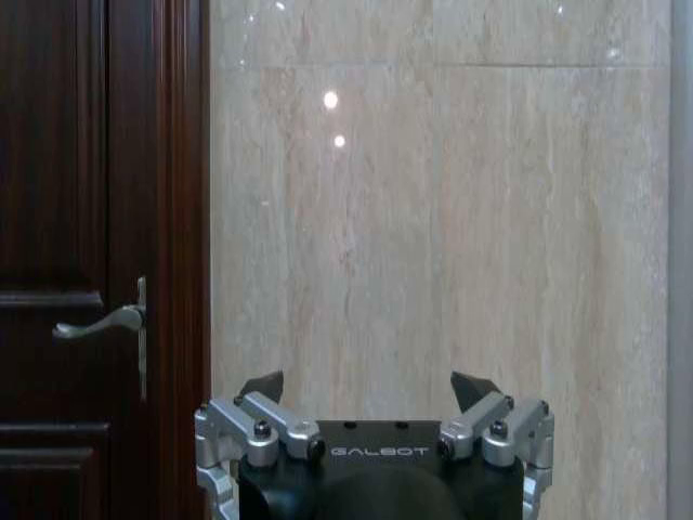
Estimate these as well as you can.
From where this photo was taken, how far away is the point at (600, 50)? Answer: About 14.9 inches
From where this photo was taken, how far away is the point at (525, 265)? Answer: About 15.0 inches
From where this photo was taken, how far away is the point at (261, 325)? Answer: About 15.1 inches
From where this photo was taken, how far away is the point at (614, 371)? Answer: About 14.9 inches
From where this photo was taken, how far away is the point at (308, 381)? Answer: About 15.1 inches
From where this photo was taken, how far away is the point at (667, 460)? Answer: About 14.7 inches
